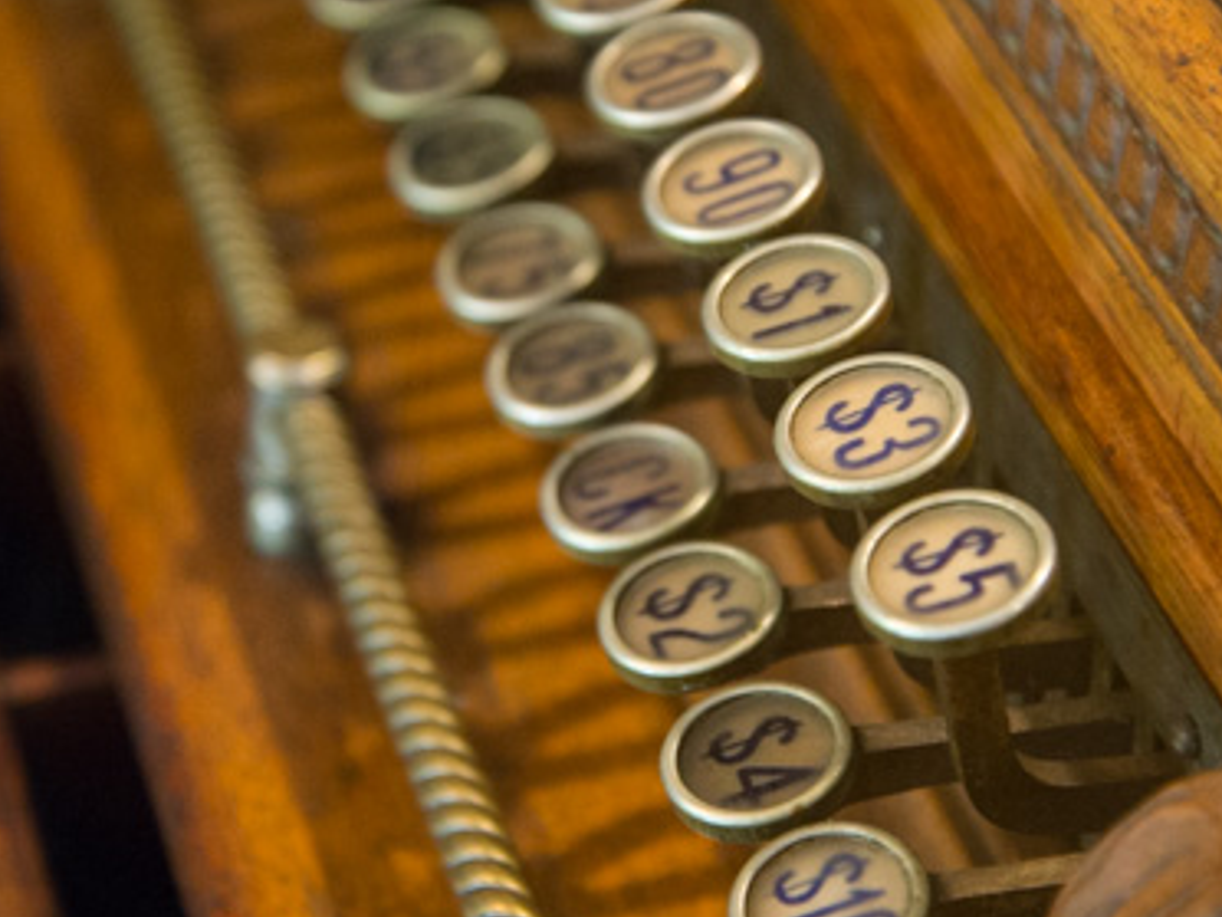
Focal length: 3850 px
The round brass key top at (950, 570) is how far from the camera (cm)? Around 43.7 centimetres
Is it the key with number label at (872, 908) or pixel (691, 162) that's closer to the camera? The key with number label at (872, 908)
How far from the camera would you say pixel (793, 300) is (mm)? Around 477 millimetres
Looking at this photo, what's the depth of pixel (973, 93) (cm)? Around 48.4 centimetres
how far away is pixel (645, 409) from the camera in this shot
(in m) Around 0.510 metres
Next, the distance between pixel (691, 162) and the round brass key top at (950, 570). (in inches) Around 3.5 inches
